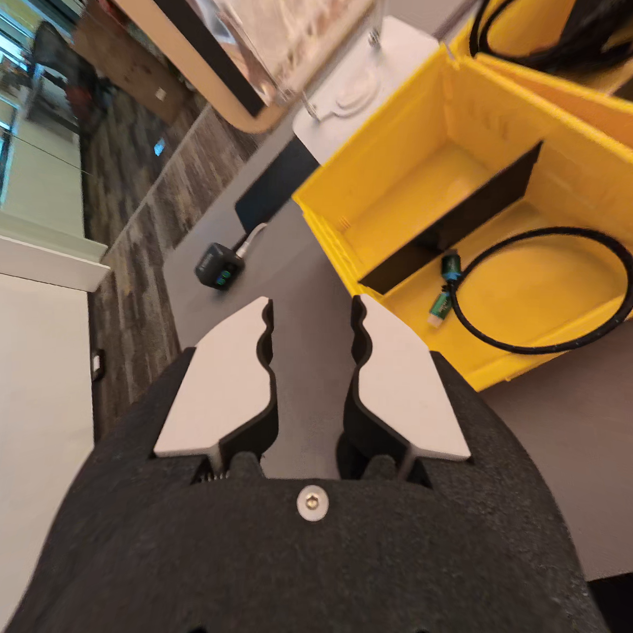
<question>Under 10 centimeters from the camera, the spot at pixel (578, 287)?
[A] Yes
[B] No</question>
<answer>B</answer>
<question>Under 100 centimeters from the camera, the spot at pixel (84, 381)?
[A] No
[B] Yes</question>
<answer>A</answer>
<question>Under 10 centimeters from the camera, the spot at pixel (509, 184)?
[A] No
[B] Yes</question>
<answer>A</answer>
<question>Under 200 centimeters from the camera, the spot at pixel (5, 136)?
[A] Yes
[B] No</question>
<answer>B</answer>
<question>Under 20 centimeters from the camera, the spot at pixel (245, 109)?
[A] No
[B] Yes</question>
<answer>A</answer>
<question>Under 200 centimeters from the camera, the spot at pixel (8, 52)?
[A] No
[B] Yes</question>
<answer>A</answer>
